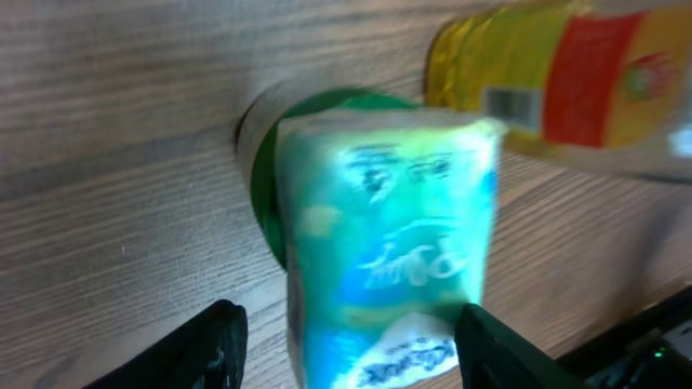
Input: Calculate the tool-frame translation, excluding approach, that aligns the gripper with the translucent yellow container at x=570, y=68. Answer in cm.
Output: Move the gripper 7.5 cm to the right and 5.9 cm up.
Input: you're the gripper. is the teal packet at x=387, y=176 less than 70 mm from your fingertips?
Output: Yes.
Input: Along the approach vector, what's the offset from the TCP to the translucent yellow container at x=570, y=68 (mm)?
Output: Close to 53 mm.
